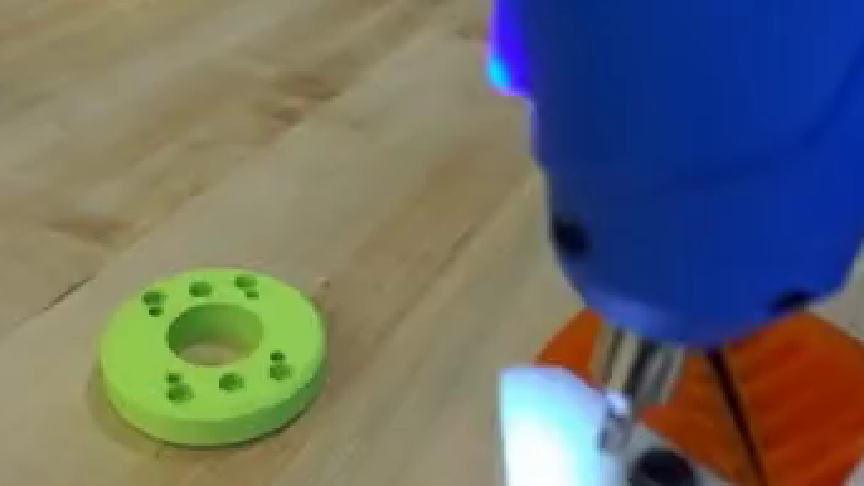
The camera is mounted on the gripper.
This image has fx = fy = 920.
(1) Can I get the width of the lime-green disc? Round it.
Solution: 0.09 metres
(2) In this picture, how far from the camera is the lime-green disc? Round it.
Solution: 0.39 metres
